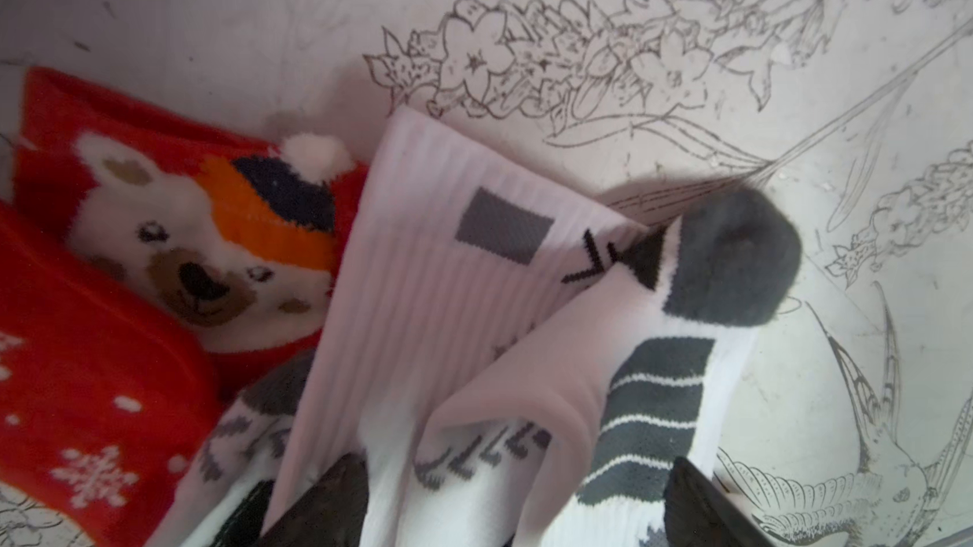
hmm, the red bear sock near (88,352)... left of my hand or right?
Pretty sure it's left.
